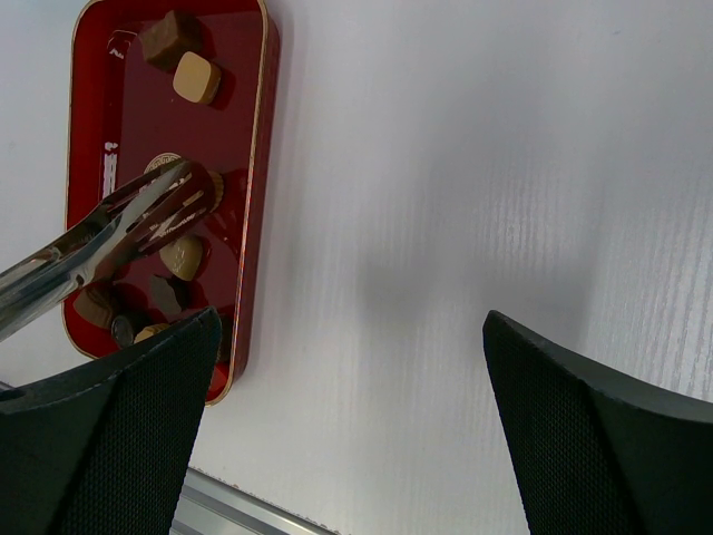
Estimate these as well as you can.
Operator: From the viewpoint of someone looking back toward the camera, is the brown chocolate at (174,36) on their right or left?
Robot: Right.
Operator: For 'the gripper does not have the brown chocolate at (174,36) on its ___ side' to be inaccurate in the camera view, which word goes in the blank, left or right?
Robot: Left.
